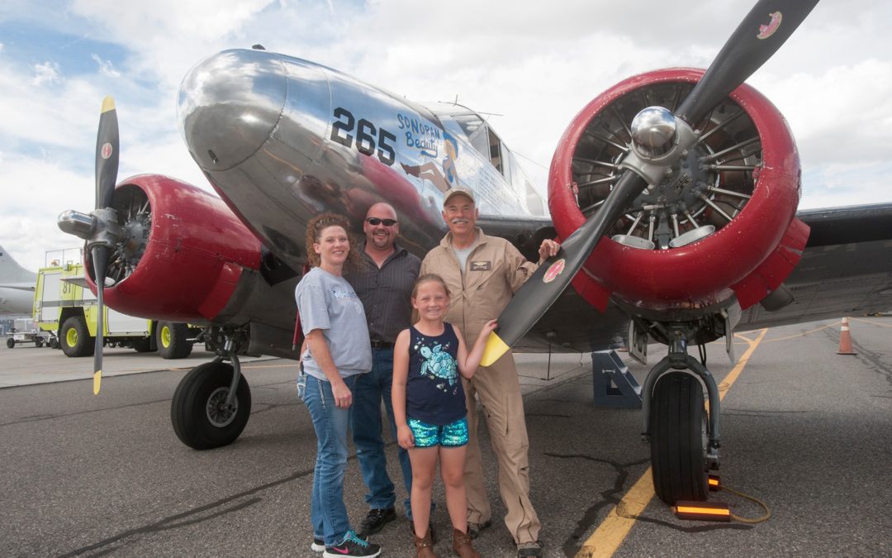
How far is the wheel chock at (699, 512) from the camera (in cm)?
298.6
